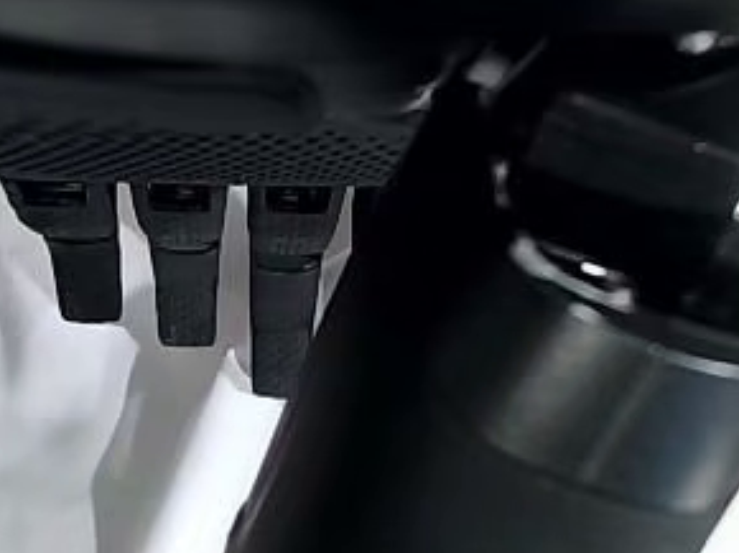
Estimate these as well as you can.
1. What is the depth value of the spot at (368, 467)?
About 60 mm.
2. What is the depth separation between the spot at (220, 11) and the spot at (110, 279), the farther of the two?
About 103 mm.
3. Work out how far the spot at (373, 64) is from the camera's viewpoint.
About 62 mm.
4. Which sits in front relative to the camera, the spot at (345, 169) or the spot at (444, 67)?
The spot at (444, 67).
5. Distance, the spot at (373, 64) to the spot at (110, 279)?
About 109 mm.
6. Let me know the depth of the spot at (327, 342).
About 66 mm.
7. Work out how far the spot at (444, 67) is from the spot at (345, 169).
About 28 mm.
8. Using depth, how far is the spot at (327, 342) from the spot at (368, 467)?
About 12 mm.
